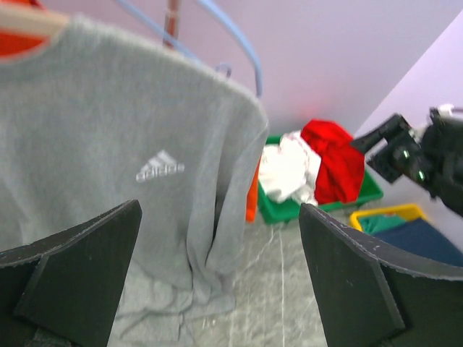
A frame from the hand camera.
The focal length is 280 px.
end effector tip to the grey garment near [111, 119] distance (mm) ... 161
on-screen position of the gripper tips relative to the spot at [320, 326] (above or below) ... above
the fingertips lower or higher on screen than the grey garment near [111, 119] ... lower
